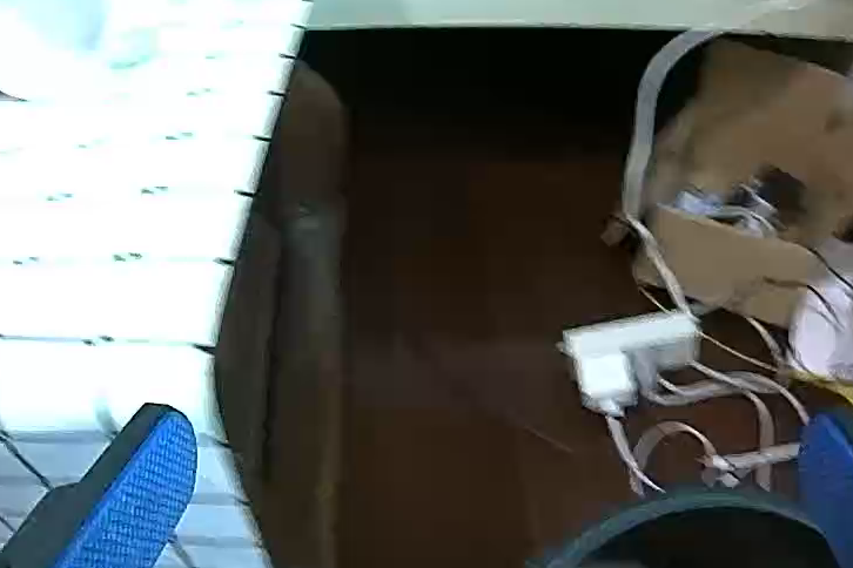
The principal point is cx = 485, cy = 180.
Estimate where the power strip is relative to the camera in 3D, returning x, y, z in centimetres with axes x right, y down, z forward.
13.5, 14.3, 71.4
